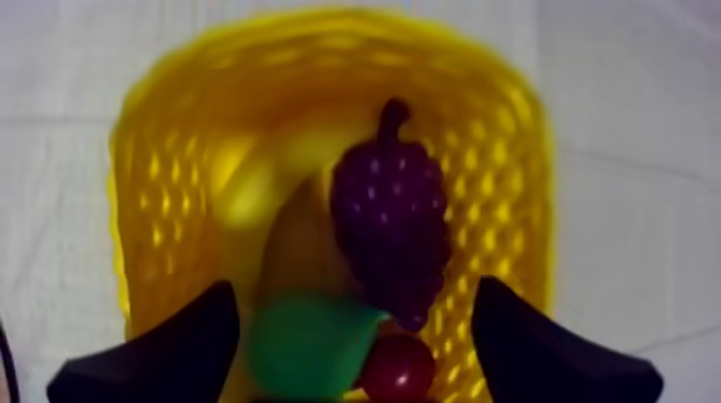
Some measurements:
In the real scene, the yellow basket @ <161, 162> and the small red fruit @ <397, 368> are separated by 16.3 cm, point to point.
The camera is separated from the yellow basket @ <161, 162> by 15.4 cm.
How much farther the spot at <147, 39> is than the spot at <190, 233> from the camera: 4.3 cm.
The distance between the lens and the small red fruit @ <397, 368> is 22.2 cm.
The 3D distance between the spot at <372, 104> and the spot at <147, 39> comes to 15.2 cm.
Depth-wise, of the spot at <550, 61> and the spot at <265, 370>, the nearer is the spot at <265, 370>.
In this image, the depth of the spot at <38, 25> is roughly 20.1 cm.
